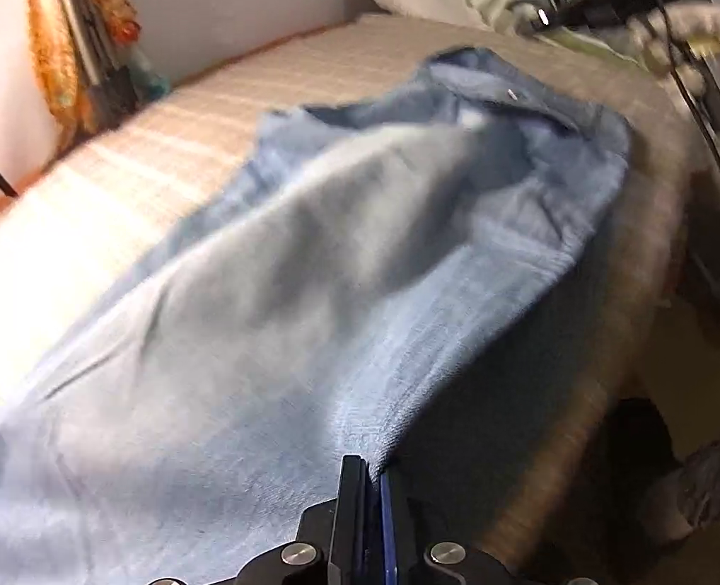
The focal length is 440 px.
the blue pants located at (254,325) camera depth - 17.2 cm
more distant: the point at (322,80) or the point at (339,152) - the point at (322,80)
the bed located at (49,190) camera range - 36.2 cm
